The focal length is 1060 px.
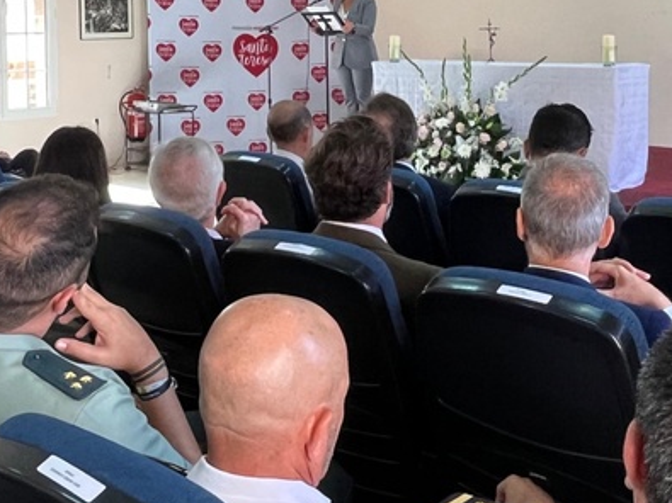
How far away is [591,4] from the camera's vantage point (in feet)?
30.7

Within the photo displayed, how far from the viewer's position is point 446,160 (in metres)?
5.77

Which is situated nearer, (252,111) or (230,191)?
(230,191)

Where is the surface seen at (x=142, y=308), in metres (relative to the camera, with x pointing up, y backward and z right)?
(-0.15, -2.77, -0.51)

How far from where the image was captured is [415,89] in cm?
768

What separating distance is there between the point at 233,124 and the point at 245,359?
370 inches

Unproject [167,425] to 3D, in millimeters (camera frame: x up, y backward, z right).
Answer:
(-319, -1941, -308)

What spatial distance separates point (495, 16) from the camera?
9.96 metres

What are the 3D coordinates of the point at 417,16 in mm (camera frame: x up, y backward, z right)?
(2333, -10535, 806)

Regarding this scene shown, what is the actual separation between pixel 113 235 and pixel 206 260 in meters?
0.30

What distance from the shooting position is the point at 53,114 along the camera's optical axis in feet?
31.2

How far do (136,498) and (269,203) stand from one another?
10.0 feet

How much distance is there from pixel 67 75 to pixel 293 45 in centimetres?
250

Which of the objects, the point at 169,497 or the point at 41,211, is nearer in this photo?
the point at 169,497

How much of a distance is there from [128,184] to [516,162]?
15.2ft

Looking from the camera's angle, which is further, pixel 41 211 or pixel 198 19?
pixel 198 19

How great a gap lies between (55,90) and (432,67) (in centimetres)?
370

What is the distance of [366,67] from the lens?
8.98 meters

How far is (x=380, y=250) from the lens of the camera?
2713mm

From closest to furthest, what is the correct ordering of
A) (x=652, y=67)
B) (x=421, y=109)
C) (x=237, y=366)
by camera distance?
(x=237, y=366)
(x=421, y=109)
(x=652, y=67)

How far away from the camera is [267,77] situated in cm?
1077

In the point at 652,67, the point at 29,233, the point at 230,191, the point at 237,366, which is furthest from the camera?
the point at 652,67

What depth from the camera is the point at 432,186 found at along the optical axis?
4.11 m
